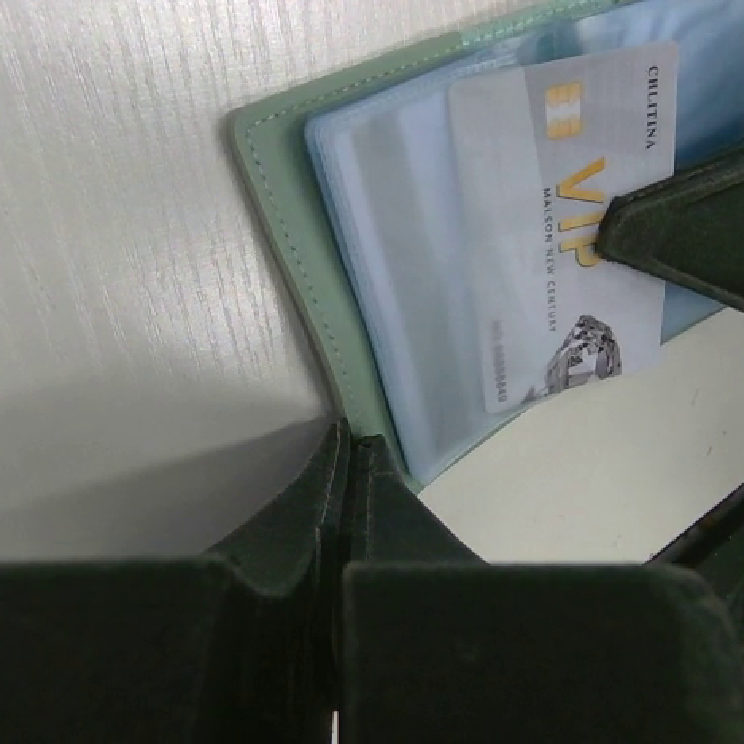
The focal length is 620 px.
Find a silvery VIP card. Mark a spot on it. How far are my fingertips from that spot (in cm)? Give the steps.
Where the fingertips would meet: at (362, 448), depth ≈ 14.9 cm
Silvery VIP card: at (563, 135), depth ≈ 14.0 cm
Forward = object depth - fingertip depth = 14.0 - 14.9 = -0.9 cm
Right of the fingertips ≈ 4.6 cm
Down from the fingertips ≈ -7.2 cm
Total distance = sqrt(forward^2 + right^2 + down^2) = sqrt((-0.9)^2 + 4.6^2 + (-7.2)^2) = 8.6 cm
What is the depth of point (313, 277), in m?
0.131
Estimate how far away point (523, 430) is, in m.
0.192
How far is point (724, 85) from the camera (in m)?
0.168
